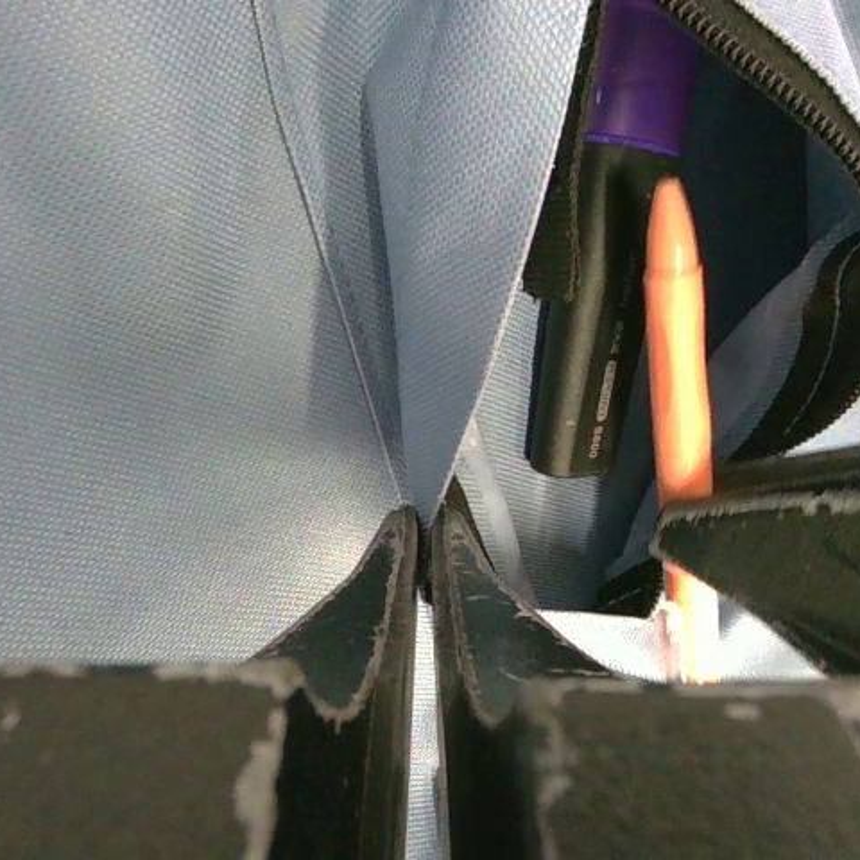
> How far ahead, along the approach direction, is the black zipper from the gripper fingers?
Roughly 3.6 cm ahead of the tips.
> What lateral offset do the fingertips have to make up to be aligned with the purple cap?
Approximately 4.1 cm right.
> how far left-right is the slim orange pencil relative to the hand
About 4.8 cm right.
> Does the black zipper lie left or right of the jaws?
Right, I think.
